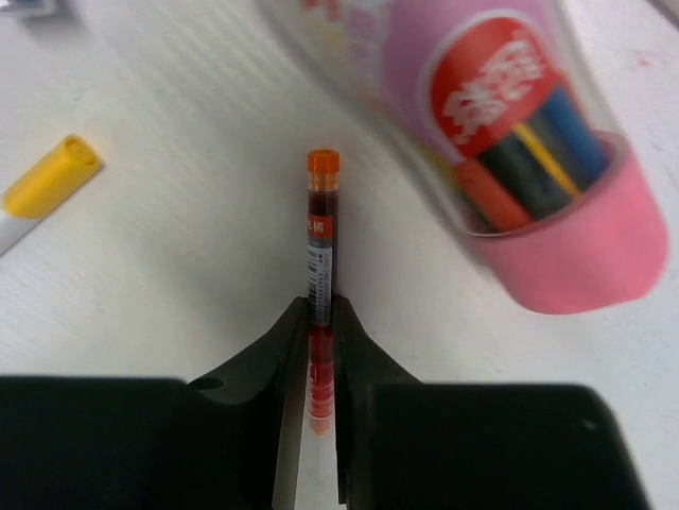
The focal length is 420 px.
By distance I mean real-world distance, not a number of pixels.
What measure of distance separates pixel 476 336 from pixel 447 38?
109 millimetres

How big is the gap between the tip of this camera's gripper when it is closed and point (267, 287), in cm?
2.1

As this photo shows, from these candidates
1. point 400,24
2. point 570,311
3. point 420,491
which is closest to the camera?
point 420,491

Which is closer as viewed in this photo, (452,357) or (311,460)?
(452,357)

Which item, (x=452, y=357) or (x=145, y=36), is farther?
(x=452, y=357)

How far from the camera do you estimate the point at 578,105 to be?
8.1cm

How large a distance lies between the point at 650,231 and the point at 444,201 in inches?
2.11

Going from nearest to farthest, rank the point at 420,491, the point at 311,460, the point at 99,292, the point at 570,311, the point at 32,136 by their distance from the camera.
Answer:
the point at 420,491, the point at 570,311, the point at 32,136, the point at 99,292, the point at 311,460

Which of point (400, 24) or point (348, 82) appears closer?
point (400, 24)

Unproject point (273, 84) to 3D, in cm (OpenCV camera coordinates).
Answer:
(-1.9, -4.9, 11.5)

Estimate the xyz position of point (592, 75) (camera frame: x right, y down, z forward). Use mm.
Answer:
(68, -50, 110)

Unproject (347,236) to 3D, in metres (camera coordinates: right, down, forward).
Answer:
(0.002, -0.008, 0.135)

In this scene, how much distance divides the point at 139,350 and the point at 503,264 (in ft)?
0.455

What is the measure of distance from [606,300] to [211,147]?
4.45 inches

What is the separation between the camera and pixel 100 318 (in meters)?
0.156

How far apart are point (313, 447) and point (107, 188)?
13.4 centimetres

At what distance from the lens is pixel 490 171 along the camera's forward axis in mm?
84

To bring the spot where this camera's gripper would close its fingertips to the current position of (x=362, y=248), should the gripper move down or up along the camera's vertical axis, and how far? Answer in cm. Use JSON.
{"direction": "up", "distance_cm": 2.1}

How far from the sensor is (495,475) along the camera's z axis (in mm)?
29

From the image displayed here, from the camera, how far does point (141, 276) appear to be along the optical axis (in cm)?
14.7

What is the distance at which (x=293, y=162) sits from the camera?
0.125m

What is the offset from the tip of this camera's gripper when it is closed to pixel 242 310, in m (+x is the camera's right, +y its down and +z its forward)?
(-0.029, 0.001, 0.002)

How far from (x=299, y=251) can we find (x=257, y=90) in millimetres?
51

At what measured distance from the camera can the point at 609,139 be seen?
0.085 meters

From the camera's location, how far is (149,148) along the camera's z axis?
0.410 ft

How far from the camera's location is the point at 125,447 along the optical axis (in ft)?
0.100

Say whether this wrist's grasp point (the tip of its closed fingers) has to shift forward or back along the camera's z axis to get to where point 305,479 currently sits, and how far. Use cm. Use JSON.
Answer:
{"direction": "forward", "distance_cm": 4.6}
